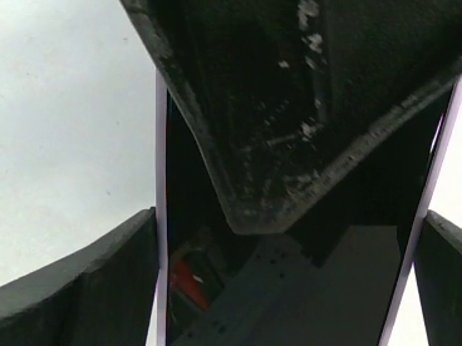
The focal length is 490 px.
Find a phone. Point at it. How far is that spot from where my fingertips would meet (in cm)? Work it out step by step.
Where the fingertips would meet: at (287, 219), depth ≈ 14.9 cm
Phone: at (279, 316), depth ≈ 15.2 cm
Forward = object depth - fingertip depth = 15.2 - 14.9 = 0.3 cm
Right of the fingertips ≈ -0.3 cm
Down from the fingertips ≈ 3.0 cm
Distance = sqrt(forward^2 + right^2 + down^2) = sqrt(0.3^2 + (-0.3)^2 + 3.0^2) = 3.0 cm
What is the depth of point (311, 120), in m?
0.085
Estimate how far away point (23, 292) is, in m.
0.085
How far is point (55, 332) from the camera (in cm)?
8.0
